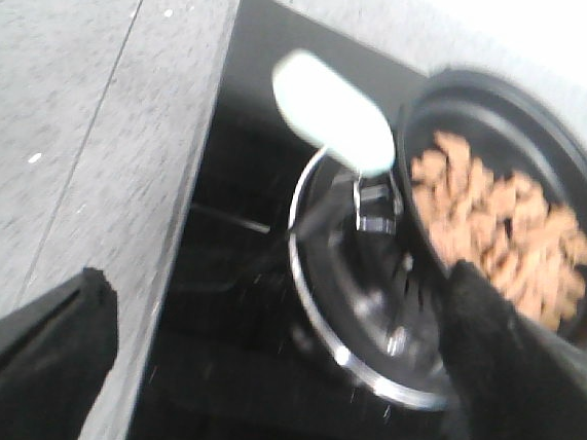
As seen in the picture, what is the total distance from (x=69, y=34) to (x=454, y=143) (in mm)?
237

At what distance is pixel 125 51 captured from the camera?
0.307 metres

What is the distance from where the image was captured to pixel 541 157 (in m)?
0.327

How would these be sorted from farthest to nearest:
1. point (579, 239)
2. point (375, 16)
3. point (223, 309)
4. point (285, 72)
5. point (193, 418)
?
1. point (375, 16)
2. point (579, 239)
3. point (223, 309)
4. point (193, 418)
5. point (285, 72)

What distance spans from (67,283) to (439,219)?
0.684 feet

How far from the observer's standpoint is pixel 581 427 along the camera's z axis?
6.8cm

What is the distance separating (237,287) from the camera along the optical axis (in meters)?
0.276

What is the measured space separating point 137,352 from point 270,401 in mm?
71

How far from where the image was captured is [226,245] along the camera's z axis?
0.283 meters

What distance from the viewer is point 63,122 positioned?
0.272 metres

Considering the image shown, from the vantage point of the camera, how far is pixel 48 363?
0.078 meters

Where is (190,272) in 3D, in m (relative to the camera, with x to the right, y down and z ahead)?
(-0.054, 0.028, 0.267)

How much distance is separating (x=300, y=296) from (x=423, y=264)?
7.8cm

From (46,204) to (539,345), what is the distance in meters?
0.237

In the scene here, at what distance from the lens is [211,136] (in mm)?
307

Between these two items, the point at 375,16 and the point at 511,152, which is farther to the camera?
the point at 375,16

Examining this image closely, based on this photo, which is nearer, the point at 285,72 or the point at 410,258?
the point at 285,72

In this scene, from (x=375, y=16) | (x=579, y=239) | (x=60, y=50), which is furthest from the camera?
(x=375, y=16)

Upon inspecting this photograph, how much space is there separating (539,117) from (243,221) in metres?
0.199

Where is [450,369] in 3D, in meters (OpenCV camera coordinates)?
(0.030, 0.029, 0.099)

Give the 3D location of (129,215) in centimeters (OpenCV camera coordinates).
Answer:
(-8.7, -0.3, 26.8)

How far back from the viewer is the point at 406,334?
290 millimetres

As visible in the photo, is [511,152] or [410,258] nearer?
[410,258]
